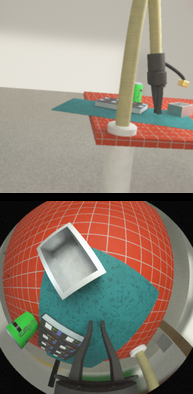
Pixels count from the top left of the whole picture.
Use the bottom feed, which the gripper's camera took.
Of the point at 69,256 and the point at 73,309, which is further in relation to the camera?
the point at 73,309

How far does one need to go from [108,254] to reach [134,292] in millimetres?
95

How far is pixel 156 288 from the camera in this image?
0.133 meters

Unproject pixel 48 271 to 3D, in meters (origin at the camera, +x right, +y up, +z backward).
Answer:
(-0.066, 0.036, -0.071)

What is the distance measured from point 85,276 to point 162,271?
218 millimetres

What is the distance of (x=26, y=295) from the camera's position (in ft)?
0.403

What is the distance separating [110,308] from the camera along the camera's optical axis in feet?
0.462

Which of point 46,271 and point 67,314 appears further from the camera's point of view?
point 67,314

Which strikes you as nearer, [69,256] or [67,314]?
[69,256]

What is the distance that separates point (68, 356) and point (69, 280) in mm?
270

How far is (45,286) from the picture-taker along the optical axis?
12.1 cm

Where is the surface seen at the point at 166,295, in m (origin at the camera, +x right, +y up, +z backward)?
(0.242, 0.007, -0.142)

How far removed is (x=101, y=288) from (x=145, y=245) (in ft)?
0.527

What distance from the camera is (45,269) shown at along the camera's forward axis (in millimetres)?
70

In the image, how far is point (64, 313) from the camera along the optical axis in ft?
0.461

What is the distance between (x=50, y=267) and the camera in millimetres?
75

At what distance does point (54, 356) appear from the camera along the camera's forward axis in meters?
0.223

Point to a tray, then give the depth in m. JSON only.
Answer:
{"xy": [69, 260], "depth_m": 0.107}

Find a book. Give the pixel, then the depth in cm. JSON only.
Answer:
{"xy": [58, 338], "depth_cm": 13.7}
